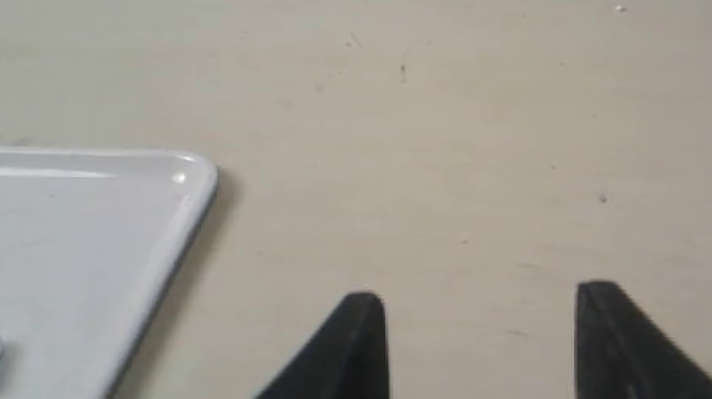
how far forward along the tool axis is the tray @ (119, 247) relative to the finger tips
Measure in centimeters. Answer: approximately 24.1 cm
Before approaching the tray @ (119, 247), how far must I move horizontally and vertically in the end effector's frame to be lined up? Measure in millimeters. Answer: 171 mm to the left, 112 mm down
